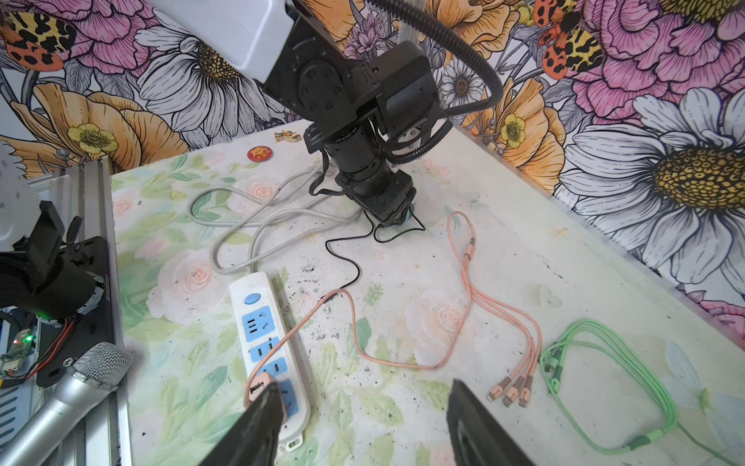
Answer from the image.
How big is the gap between the gripper tips and the white power strip at x=260, y=322? Use a full sentence.
The Euclidean distance from the gripper fingertips to the white power strip at x=260, y=322 is 0.261 metres.
Are my fingertips within 0.79 metres of the silver microphone at x=94, y=376?
Yes
